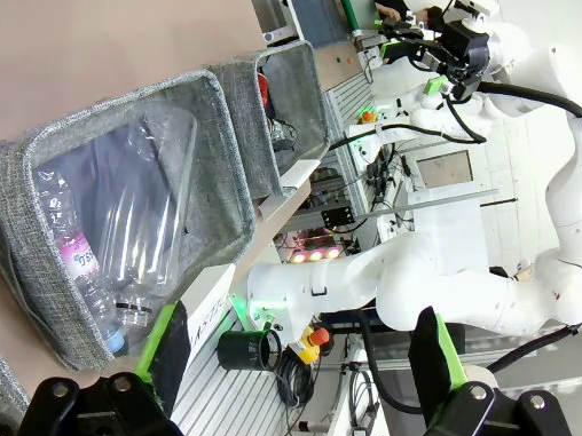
Input: Not the pixel distance, the real one: how far is pixel (186,60) from pixel (272,192)?
Output: 9.6 inches
Input: Please report the distance between the lens and pixel (272,192).
Output: 24.5 inches
Input: Pixel (30,193) is how far from pixel (72,244)?
Output: 5.5 inches
